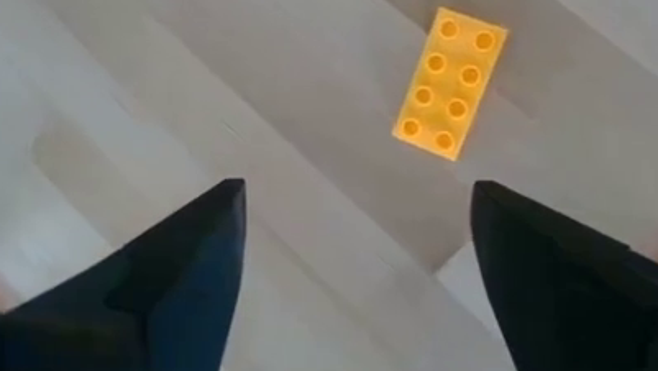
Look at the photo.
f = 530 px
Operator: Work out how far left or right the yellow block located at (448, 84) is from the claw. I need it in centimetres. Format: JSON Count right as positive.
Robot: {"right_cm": 5.1}
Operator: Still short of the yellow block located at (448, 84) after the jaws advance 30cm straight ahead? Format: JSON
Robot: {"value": false}
